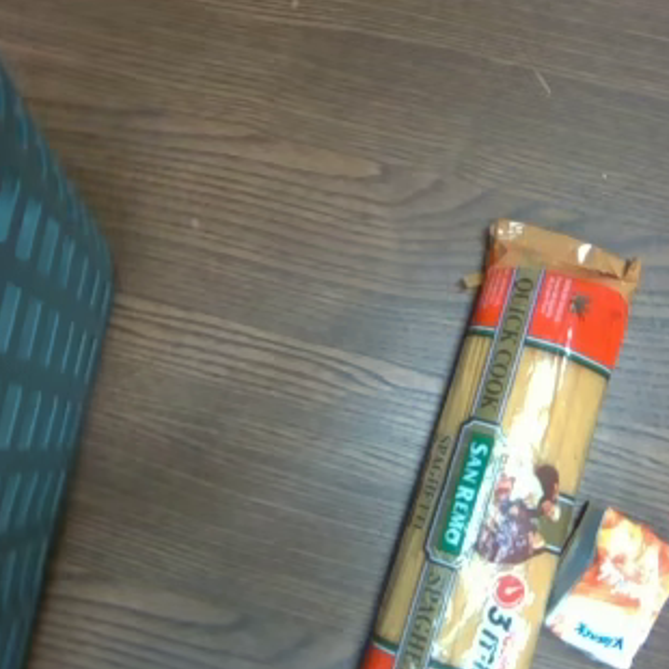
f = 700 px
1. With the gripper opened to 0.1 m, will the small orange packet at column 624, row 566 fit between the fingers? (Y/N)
Y
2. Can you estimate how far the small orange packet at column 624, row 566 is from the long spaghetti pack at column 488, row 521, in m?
0.077 m
